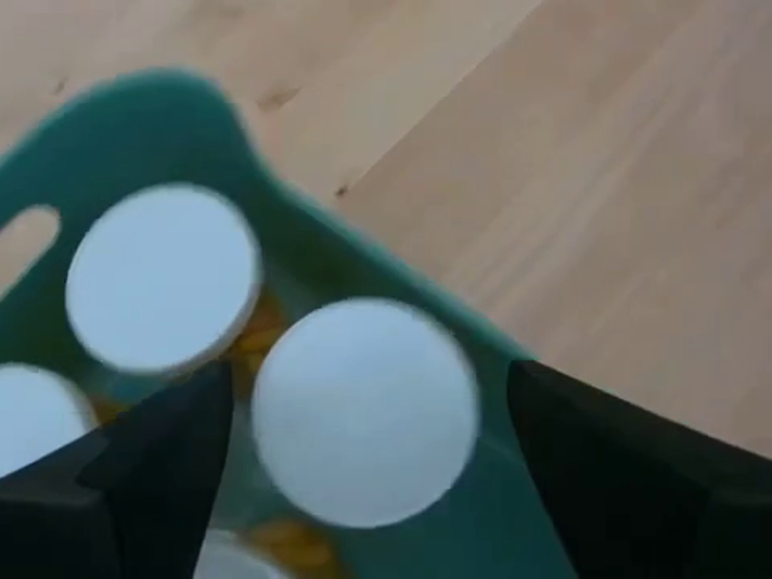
> If the smaller cap at x=12, y=410 is pushed straight away from the white cap at x=365, y=393, which way does the smaller cap at x=12, y=410 slide in the image, right or left?
left
> Suppose a caption reads 'the smaller cap at x=12, y=410 appears on the right side of the white cap at x=365, y=393'. Is the caption correct?
no
